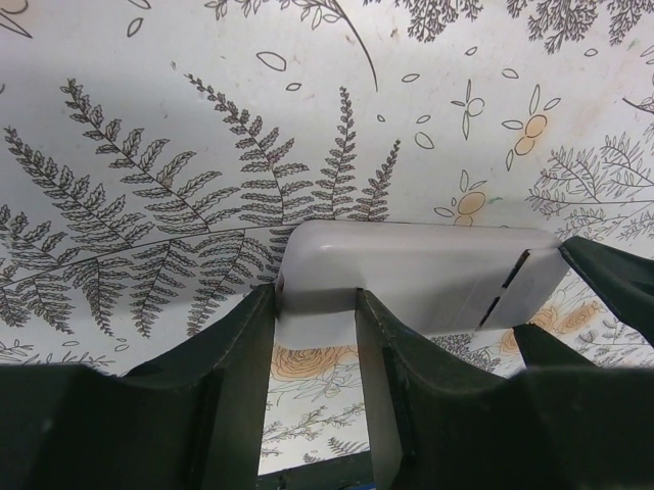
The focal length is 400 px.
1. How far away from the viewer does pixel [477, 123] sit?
Around 14.1 cm.
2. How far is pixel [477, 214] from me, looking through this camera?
Close to 17.0 cm.
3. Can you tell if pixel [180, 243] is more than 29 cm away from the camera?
No.
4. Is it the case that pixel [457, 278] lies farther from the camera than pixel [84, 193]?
Yes.
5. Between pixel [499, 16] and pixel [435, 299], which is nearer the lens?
The closer one is pixel [499, 16].
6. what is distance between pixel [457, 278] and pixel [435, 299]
roughly 1.3 cm
